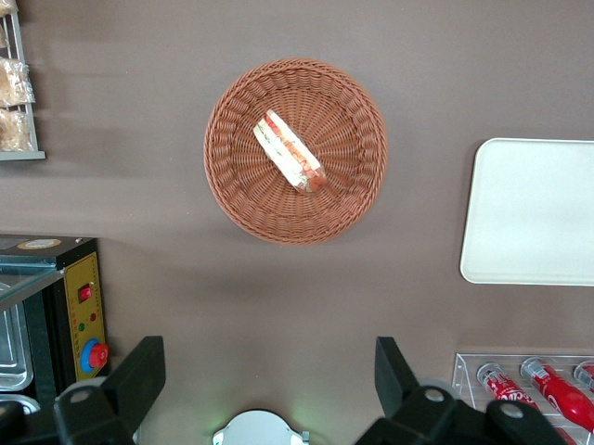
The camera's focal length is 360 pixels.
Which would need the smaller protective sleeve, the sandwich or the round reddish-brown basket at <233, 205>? The sandwich
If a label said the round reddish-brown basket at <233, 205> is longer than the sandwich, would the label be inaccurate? No
